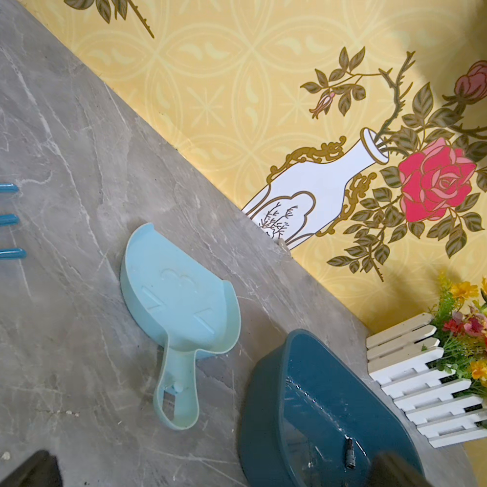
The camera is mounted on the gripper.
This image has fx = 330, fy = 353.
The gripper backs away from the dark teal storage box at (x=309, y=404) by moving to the left.
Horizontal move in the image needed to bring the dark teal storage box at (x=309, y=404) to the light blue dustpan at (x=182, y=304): left.
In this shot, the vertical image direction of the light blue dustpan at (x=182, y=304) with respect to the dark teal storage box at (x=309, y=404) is up.
